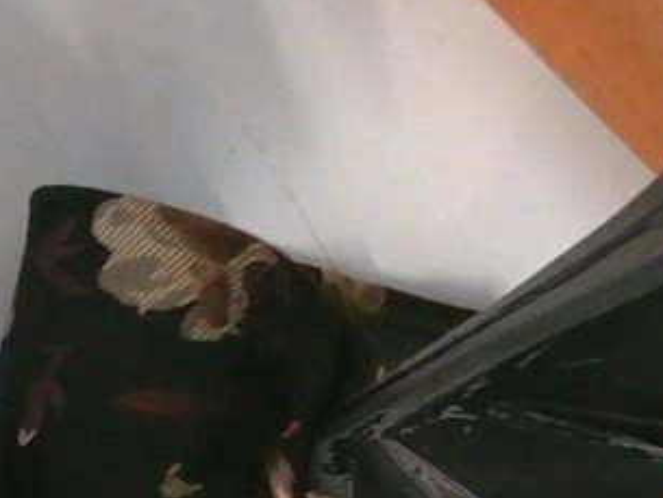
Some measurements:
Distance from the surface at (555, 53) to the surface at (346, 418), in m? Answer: That's roughly 0.157 meters.
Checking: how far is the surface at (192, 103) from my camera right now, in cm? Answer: 21.0 centimeters or so.
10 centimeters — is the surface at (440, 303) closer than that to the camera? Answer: nope
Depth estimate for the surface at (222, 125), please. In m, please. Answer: I'd estimate 0.215 meters.
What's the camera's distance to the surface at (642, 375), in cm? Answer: Roughly 15.7 centimeters from the viewpoint.
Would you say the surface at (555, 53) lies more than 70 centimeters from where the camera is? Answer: nope
